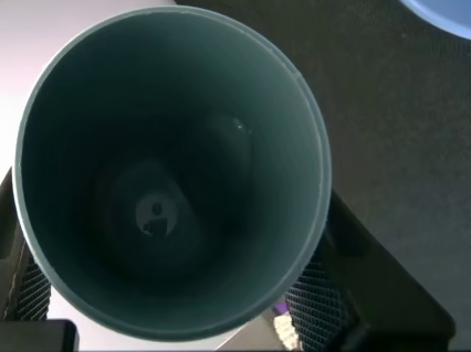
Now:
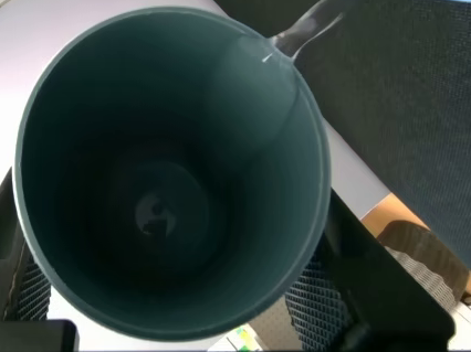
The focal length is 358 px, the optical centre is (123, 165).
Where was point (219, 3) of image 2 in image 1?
hidden
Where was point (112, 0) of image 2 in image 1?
[95, 20]
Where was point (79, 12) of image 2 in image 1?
[60, 27]
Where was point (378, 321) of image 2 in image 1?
on the gripper
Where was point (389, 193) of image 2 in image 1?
hidden
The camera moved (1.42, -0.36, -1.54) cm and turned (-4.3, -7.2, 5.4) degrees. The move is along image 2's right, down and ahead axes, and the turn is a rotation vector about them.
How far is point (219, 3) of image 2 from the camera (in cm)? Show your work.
In image 1: hidden, so can't triangulate
Estimated depth ≈ 37.5 cm
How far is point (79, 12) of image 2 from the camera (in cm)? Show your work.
In image 1: (60, 27)
Lens distortion: small
With the camera's turn undone = (60, 27) rotated by (4.3, 7.2, -5.4) degrees = (90, 2)
Parallax in x = 90 - 79 = 11 px
Pixels from centre = 90 - 123 = -33 px
Depth = (focal length · move right - pixels from centre · move ahead) / parallax = (358 · 1.42 - (-33) · (-1.54)) / 11 = (508.36 - 50.82) / 11 = 457.54 / 11 = 41.6 cm
